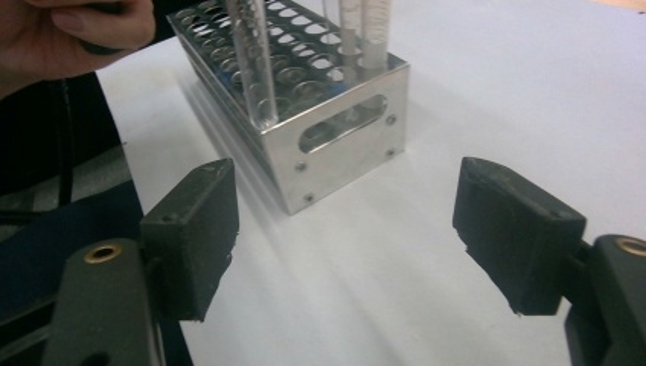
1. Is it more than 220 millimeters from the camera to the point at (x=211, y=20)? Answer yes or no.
Yes
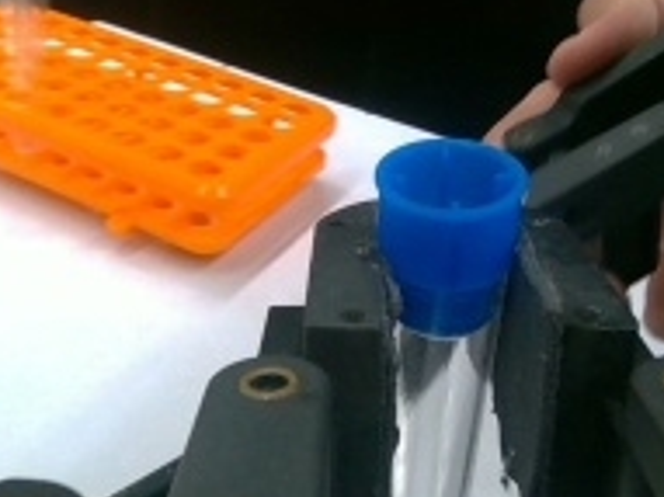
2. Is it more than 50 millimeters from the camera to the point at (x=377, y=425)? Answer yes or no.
Yes
